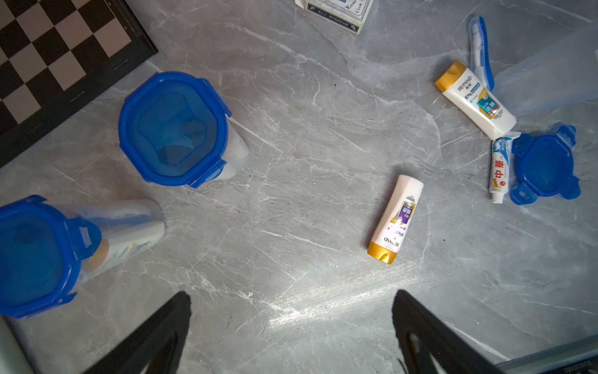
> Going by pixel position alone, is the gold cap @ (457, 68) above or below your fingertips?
Above.
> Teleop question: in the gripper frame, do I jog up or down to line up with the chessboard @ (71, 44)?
Up.
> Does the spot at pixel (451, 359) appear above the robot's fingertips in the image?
No.
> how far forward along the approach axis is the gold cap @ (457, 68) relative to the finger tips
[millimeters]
Around 271 mm.
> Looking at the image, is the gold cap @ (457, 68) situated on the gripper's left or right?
Right.
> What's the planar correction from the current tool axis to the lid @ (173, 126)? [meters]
0.096 m to the left and 0.050 m up.
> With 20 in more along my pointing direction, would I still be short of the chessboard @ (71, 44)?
No.
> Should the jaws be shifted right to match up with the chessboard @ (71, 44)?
No.
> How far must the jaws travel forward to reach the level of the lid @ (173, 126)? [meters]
Around 0.108 m.
